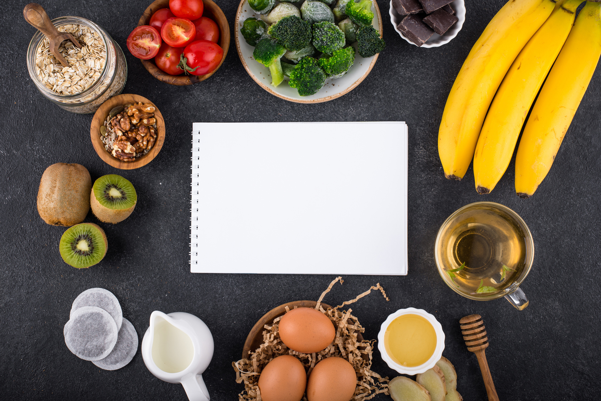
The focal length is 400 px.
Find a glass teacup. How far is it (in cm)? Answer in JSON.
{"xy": [485, 253], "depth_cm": 38.8}
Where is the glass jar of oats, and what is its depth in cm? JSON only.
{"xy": [82, 70], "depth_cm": 36.3}
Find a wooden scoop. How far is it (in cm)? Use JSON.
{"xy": [48, 30], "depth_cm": 33.1}
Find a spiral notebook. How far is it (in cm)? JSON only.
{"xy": [300, 197], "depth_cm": 41.4}
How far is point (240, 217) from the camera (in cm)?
41.5
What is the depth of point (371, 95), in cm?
41.8
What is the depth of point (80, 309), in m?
0.416
